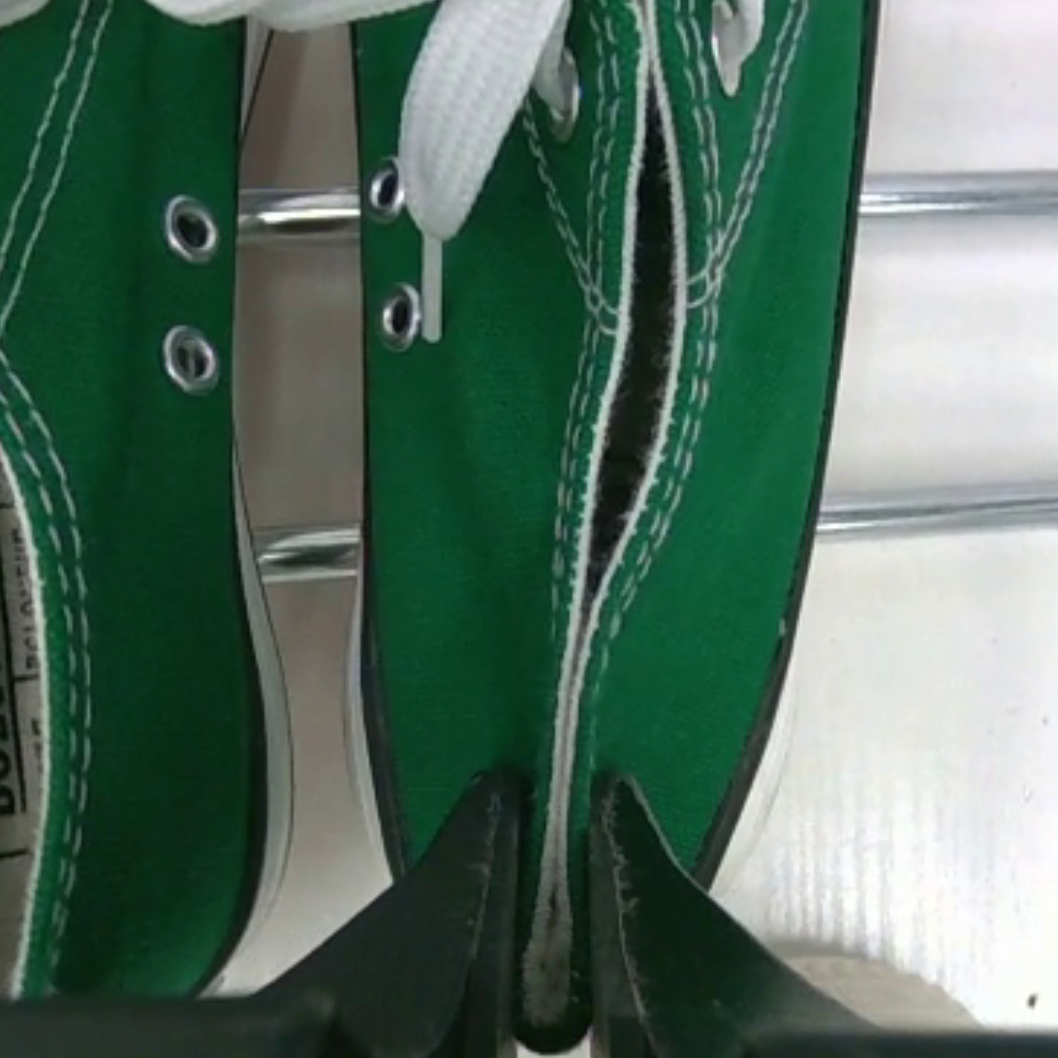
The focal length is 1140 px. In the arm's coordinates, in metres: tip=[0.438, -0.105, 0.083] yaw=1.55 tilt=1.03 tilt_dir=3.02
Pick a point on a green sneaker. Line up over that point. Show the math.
Green sneaker: pixel (97, 655)
Spot straight below the gripper: (554, 804)
Error right in the image: about -0.057 m
Error up in the image: about 0.019 m
Image right, in the arm's axes = (cos(yaw), sin(yaw)) = (cos(1.55), sin(1.55)) = (0.021, 1.000)
Image up, in the arm's axes = (-sin(yaw), cos(yaw)) = (-1.000, 0.021)
Move = error right * image right + error up * image up = -0.057 * (0.021, 1.000) + 0.019 * (-1.000, 0.021) = (-0.020, -0.057) m
New position = tip + move = (0.438, -0.105) + (-0.020, -0.057) = (0.418, -0.162) m
Length of the move = sqrt((-0.020)^2 + (-0.057)^2) = 0.060 m
Lined up before moving (within 0.02 m)? 0.060 >= 0.02, so no
